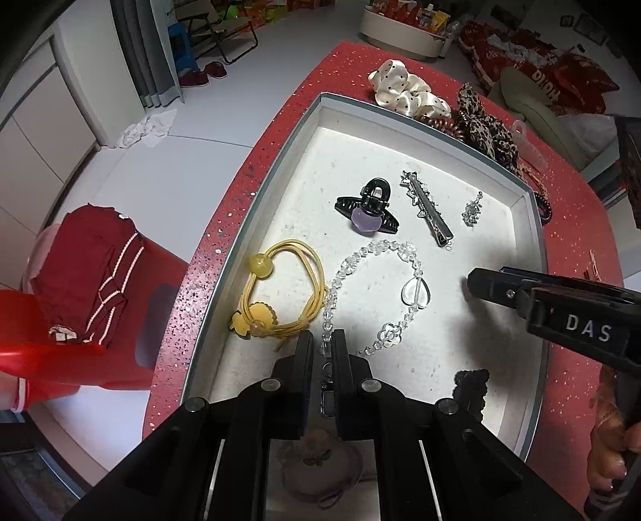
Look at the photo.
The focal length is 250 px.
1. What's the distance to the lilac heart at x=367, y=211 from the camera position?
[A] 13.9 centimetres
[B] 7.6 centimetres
A
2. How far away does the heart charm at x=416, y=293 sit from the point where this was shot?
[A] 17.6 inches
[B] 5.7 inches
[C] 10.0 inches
B
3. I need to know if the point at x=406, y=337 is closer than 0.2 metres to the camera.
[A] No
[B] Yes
B
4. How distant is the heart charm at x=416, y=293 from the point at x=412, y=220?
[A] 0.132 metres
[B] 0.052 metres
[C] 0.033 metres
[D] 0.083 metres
B
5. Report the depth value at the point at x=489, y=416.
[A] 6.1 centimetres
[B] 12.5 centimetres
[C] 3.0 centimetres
B
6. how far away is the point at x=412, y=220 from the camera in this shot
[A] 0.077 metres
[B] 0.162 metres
B
